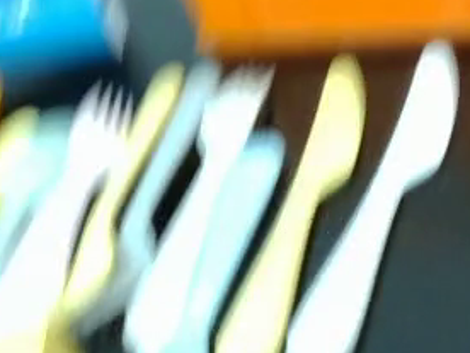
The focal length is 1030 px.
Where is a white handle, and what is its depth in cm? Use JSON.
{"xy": [322, 336], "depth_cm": 36.5}
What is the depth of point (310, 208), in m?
0.413
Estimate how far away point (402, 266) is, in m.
0.379
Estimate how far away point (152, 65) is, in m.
0.530
